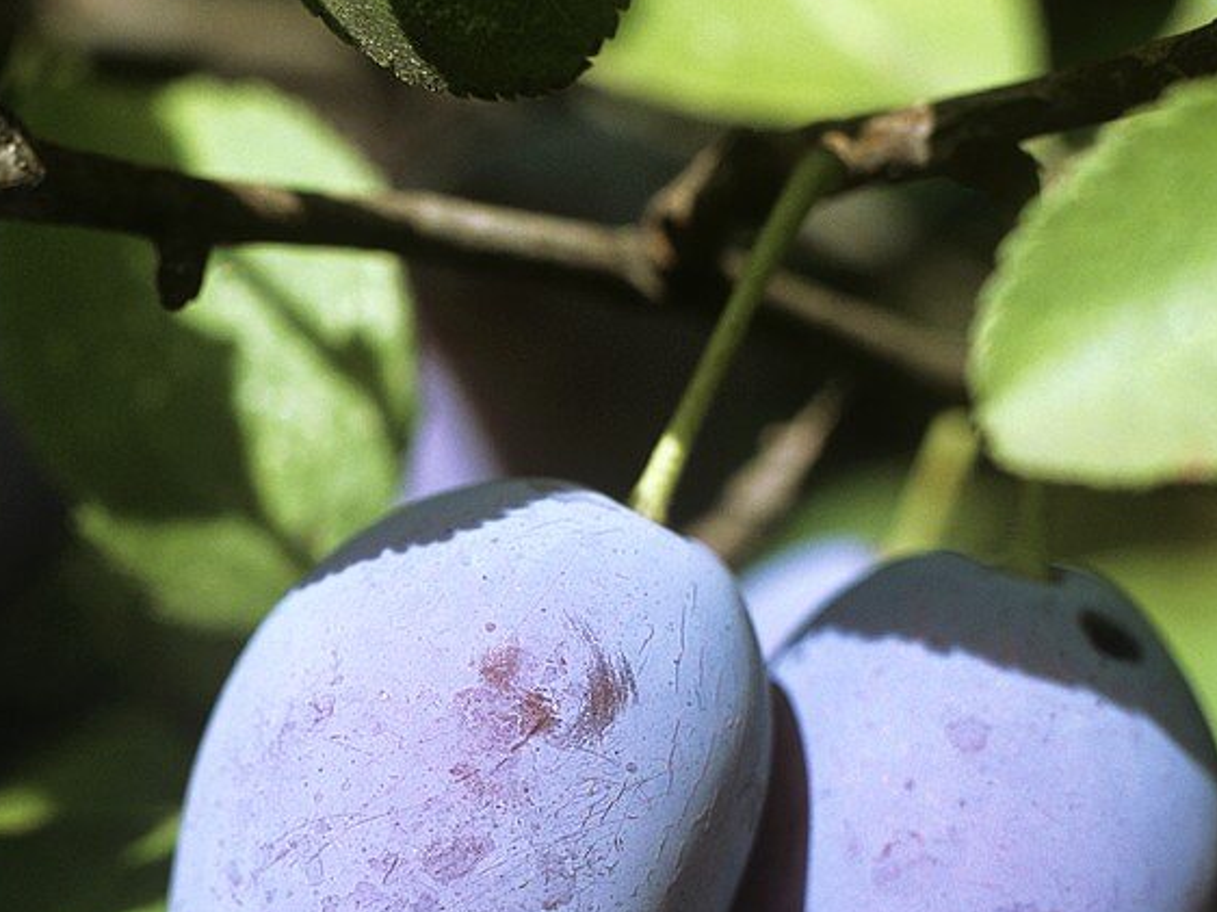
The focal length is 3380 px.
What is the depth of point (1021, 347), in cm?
15.0
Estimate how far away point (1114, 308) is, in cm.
14.8
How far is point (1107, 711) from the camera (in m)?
0.17
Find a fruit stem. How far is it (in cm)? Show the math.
Location: (733, 328)
Endpoints: (642, 510), (823, 152)
Size in pixels = √((823 − 642)² + (510 − 152)²) = 401 px
True size ≈ 2.0 cm
Depth = focal length × true size / size in pixels = 3380 × 2.0 / 401 = 16.9 cm
